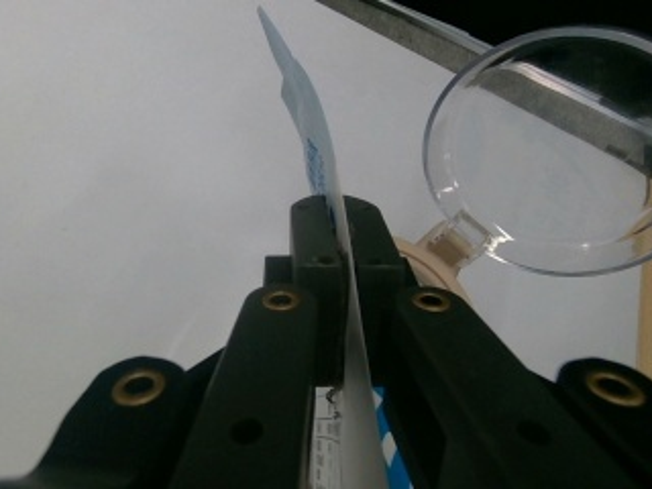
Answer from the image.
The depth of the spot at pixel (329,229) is 0.10 meters.
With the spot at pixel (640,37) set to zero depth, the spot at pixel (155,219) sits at 0.14 meters.
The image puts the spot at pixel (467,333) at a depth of 0.07 meters.
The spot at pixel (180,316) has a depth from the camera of 0.23 meters.
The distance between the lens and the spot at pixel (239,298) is 0.24 meters.
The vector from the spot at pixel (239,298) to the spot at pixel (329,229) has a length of 0.15 meters.
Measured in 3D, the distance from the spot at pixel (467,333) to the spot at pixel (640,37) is 0.09 meters.
